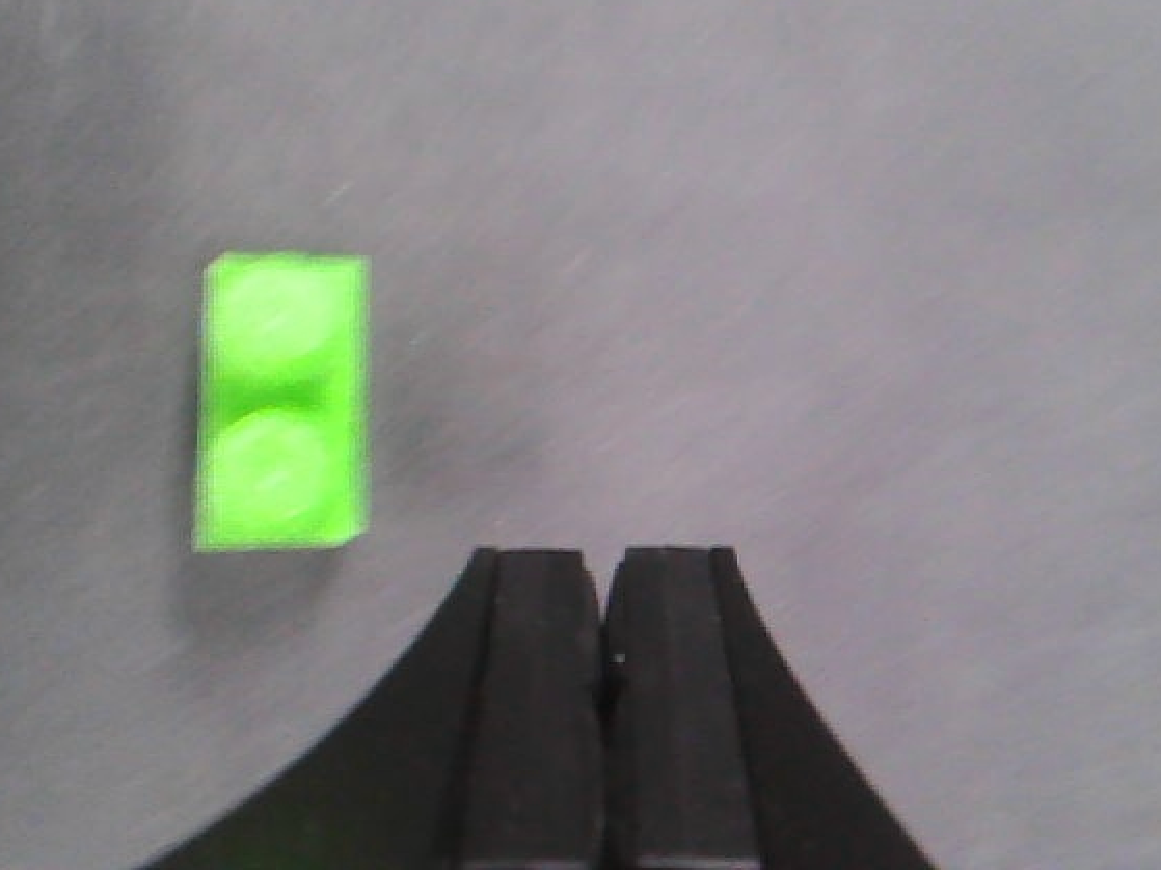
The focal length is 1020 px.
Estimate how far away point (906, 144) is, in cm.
30.7
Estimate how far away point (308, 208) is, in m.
0.263
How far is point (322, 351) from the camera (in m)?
0.222
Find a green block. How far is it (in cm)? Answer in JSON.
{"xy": [283, 401], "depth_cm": 22.1}
